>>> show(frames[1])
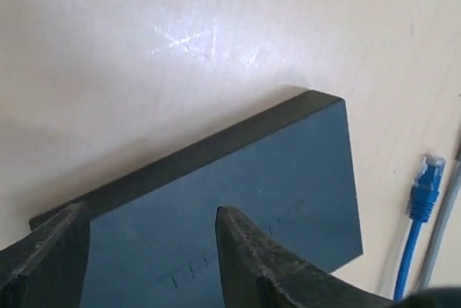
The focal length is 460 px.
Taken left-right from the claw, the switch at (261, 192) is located 5.0 centimeters right.
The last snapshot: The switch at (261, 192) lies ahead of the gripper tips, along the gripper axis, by 4.6 centimeters.
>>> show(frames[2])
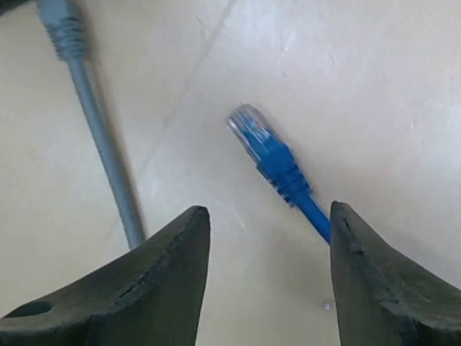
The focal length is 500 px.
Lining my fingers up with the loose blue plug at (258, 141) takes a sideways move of 0.5 centimeters left.
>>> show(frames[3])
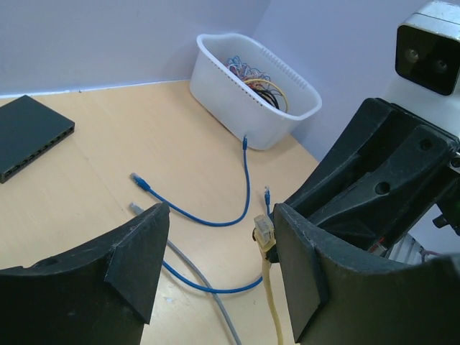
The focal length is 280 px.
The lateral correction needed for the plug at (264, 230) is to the right.
